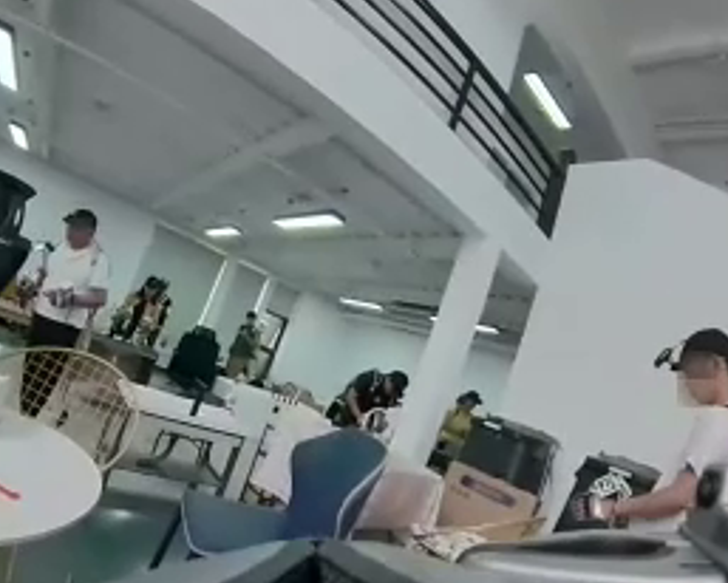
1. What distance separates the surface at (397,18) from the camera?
I'd estimate 2.78 meters.
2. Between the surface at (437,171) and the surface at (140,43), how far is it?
That's roughly 2.26 meters.
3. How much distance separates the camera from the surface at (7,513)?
It's 0.37 meters away.
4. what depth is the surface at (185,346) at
Around 4.97 meters.
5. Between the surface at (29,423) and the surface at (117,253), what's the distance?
Around 5.27 meters, point to point.
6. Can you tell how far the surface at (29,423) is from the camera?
Estimated at 0.65 meters.
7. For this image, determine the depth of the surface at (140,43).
Depth: 2.58 meters.
